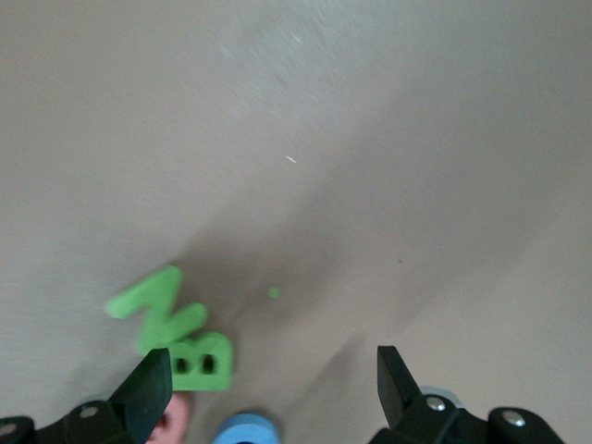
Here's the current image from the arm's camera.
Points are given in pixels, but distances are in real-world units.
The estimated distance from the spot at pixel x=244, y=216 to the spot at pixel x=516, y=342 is 15.8 centimetres.
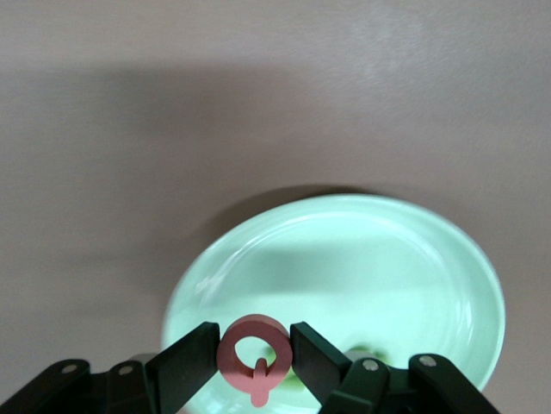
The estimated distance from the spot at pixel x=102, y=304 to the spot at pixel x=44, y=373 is 11.4 centimetres.
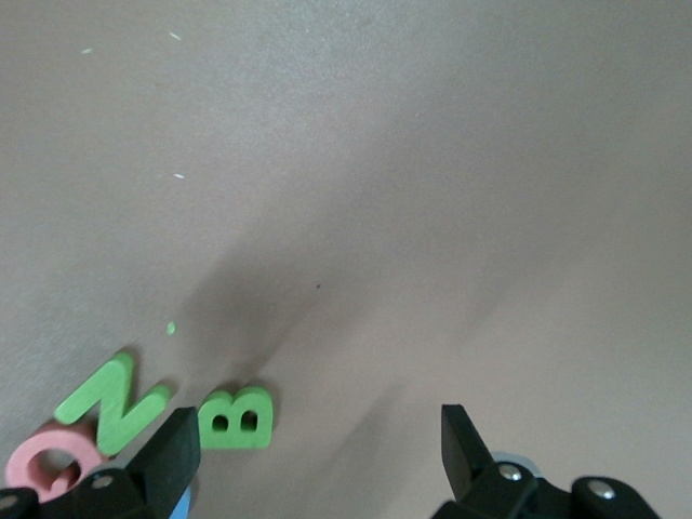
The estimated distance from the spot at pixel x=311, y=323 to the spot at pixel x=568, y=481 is 17.1 centimetres.
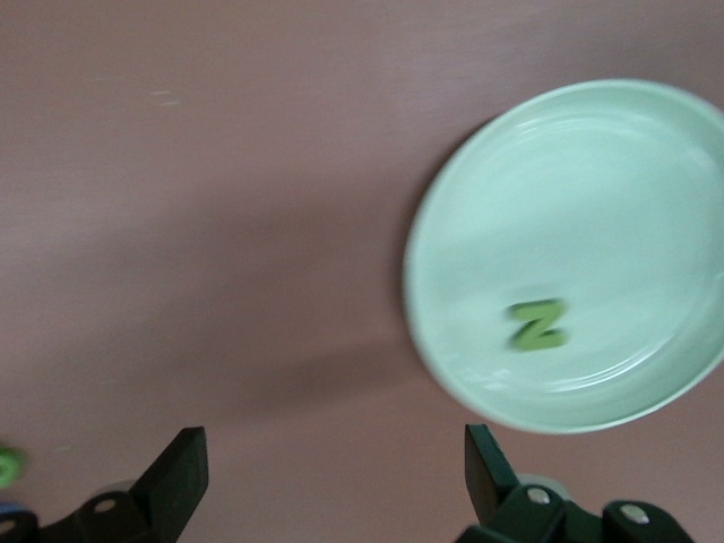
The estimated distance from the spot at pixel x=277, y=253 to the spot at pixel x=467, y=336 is 12.4 centimetres.
